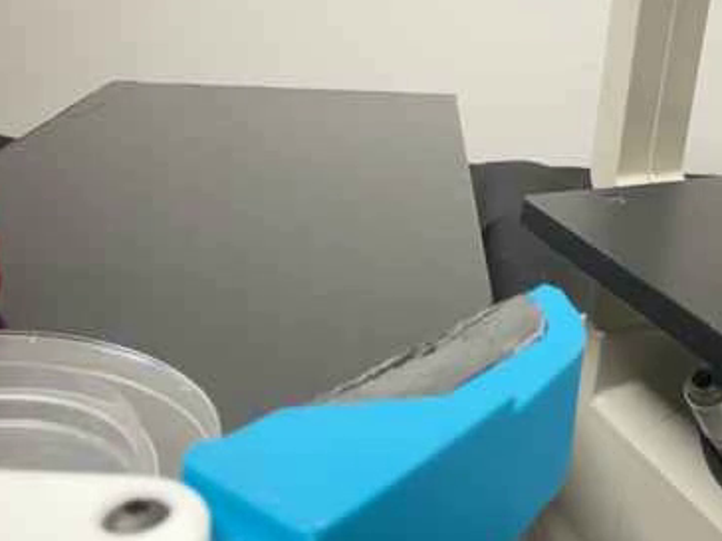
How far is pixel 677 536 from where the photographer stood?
0.33 m

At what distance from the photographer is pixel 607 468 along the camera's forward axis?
0.38 m

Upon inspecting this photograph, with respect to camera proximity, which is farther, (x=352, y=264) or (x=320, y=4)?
(x=320, y=4)

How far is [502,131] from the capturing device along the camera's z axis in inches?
46.50

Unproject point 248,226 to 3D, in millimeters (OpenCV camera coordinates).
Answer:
(-49, -20, 391)

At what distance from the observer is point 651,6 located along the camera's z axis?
374 mm

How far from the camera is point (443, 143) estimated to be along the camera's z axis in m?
0.52

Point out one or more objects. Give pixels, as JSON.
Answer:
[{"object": "clear round petri dish", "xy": [8, 407]}]

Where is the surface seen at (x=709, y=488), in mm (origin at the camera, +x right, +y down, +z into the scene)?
(132, 83, 326)

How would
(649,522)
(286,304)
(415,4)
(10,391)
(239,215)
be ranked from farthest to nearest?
1. (415,4)
2. (239,215)
3. (649,522)
4. (286,304)
5. (10,391)

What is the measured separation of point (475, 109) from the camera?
1172 mm

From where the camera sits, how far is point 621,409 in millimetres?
374

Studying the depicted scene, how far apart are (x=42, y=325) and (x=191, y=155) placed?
0.664 ft

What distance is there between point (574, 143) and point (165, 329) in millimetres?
964

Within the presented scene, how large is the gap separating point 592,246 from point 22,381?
0.19 meters

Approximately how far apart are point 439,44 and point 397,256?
2.760 feet

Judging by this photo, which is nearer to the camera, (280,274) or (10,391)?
(10,391)

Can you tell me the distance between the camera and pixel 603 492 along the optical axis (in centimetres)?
38.3
